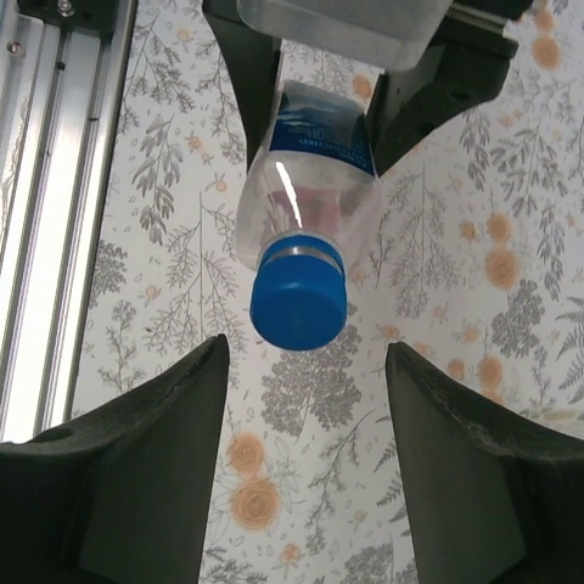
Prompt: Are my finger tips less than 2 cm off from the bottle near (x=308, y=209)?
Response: no

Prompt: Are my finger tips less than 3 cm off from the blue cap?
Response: yes

